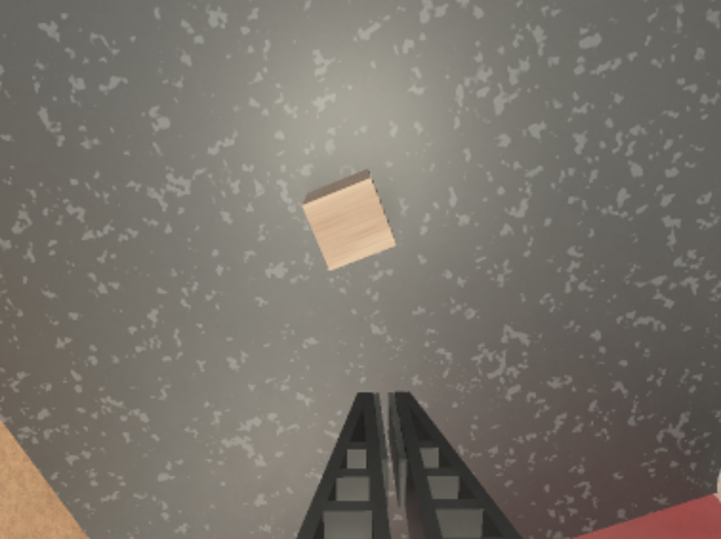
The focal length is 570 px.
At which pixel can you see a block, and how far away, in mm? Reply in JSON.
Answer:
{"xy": [348, 219], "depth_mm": 375}

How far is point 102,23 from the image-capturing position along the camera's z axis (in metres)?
0.383

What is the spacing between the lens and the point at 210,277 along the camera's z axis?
43.5 cm

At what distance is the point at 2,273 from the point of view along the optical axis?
43.1 centimetres

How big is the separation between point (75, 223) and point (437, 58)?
28.7cm

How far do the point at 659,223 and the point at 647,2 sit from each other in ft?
0.491

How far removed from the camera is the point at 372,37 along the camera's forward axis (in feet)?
1.275

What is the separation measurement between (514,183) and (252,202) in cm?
19.0

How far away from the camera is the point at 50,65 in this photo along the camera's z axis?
390 millimetres

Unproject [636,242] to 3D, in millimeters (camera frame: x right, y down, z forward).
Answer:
(206, -19, 433)

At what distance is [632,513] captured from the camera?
50.6 centimetres

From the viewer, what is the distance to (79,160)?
40.8 cm

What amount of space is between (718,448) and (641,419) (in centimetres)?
7.6

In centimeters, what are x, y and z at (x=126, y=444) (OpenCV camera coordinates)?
(-20.2, 15.2, 47.8)

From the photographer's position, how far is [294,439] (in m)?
0.479
